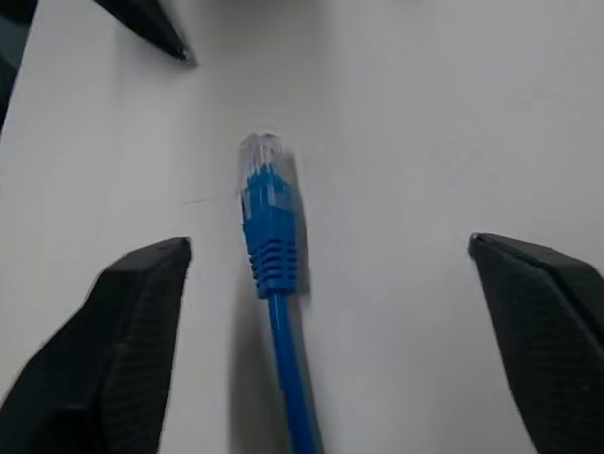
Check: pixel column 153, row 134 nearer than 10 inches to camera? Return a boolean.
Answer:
true
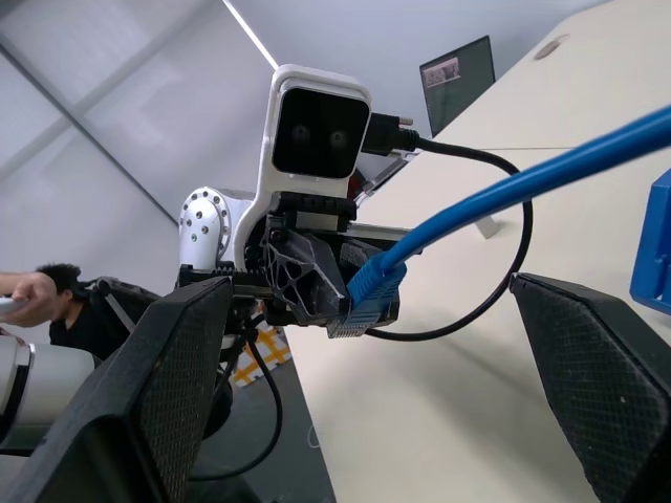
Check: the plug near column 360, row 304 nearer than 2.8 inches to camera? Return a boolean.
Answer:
false
